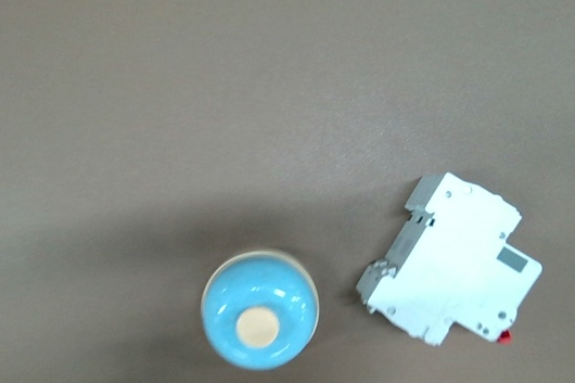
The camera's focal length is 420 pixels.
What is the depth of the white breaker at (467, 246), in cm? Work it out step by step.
True size ≈ 7.7 cm
Edge pixels: (416, 337), (496, 195)
Size in the image = √((496 − 416)² + (337 − 195)²) = 163 px
Depth = focal length × true size ÷ size in the image = 420 × 7.7 ÷ 163 = 19.8 cm
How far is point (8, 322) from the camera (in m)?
0.235
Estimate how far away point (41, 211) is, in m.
0.228
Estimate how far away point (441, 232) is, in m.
0.197
